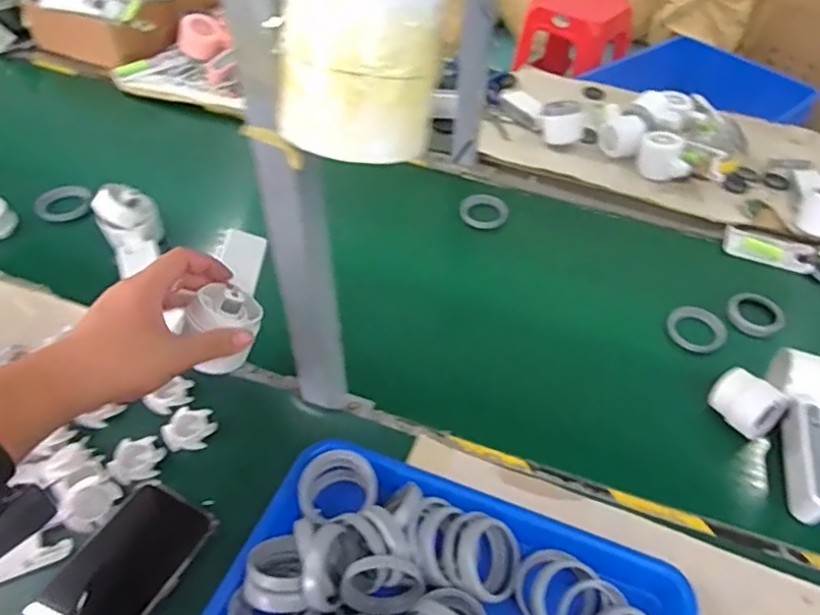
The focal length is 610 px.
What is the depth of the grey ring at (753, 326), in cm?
71.1
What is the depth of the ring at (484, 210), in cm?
80.1
